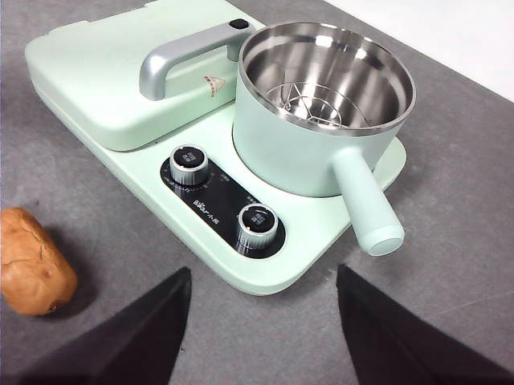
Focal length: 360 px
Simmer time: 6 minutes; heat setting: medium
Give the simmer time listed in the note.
6 minutes
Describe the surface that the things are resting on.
They are resting on a dark grey surface.
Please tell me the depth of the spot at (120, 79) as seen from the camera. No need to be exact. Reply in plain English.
35cm.
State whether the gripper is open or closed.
The gripper is open.
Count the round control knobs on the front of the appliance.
There are two knobs.
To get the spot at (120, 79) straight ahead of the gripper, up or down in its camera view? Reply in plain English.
Camera frame says up.
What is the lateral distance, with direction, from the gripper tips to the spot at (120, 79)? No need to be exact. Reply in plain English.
About 14cm to the left.
